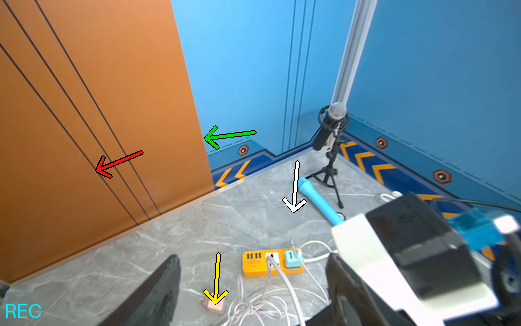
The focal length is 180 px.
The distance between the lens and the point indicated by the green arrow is 57.5 cm.
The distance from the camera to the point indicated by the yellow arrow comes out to 40.6 cm.
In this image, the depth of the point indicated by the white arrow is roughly 62.2 cm.
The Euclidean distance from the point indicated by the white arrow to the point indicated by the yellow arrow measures 33.6 cm.
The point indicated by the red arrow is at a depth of 46.0 cm.
